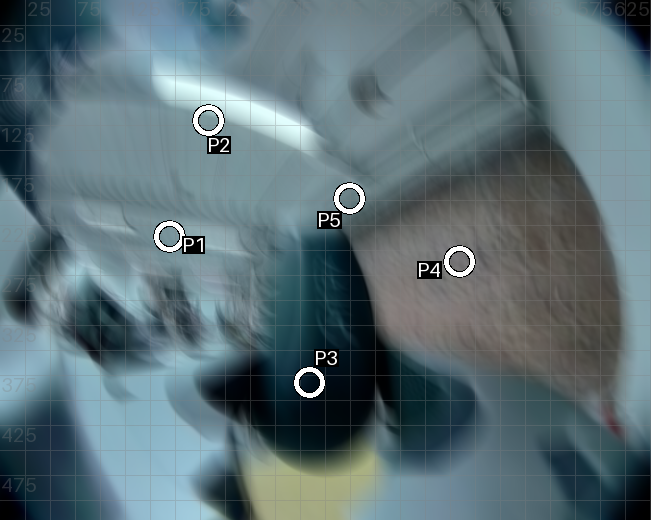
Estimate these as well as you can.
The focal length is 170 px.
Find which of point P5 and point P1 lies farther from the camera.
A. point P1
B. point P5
A
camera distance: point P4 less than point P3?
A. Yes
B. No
B
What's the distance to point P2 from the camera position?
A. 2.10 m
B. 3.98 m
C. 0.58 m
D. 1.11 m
D
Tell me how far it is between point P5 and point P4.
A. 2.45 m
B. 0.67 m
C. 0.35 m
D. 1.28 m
D
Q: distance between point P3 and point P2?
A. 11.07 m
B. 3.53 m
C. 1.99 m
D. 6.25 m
C
